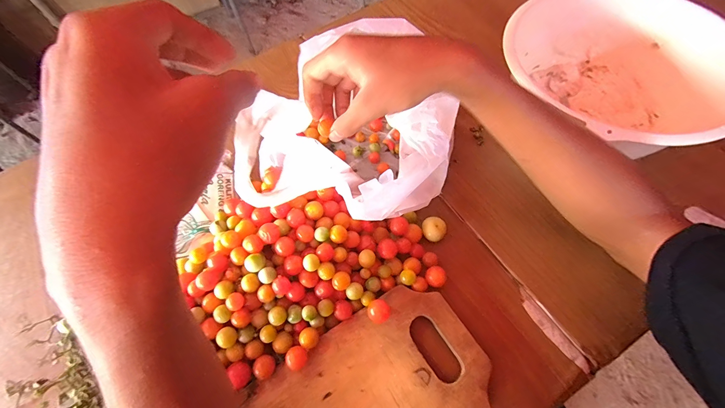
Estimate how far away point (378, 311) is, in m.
0.290
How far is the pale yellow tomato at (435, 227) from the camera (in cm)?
34.7
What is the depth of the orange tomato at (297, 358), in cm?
28.9
